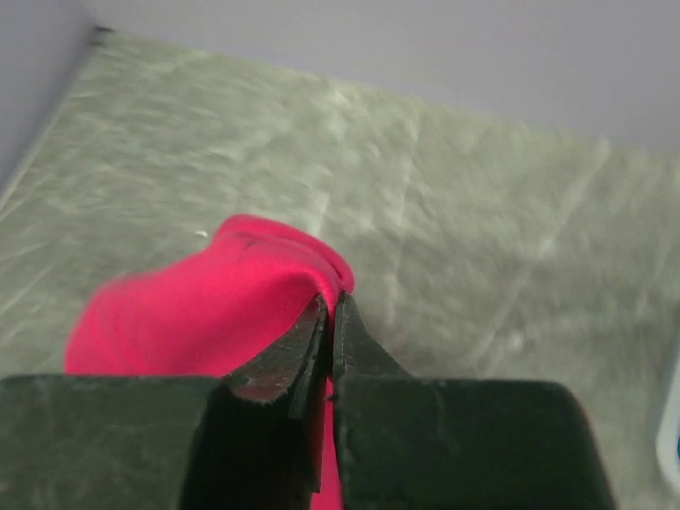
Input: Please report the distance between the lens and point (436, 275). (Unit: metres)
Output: The depth is 0.491 metres.
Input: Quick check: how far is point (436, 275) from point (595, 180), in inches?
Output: Estimated: 8.9 inches.
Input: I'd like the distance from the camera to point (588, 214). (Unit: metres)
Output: Close to 0.488 metres.
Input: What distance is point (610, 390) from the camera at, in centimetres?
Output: Approximately 43.1 centimetres.
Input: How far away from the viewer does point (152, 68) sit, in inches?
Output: The camera is 25.5 inches from point (152, 68).
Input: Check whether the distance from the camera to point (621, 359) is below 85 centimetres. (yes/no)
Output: yes
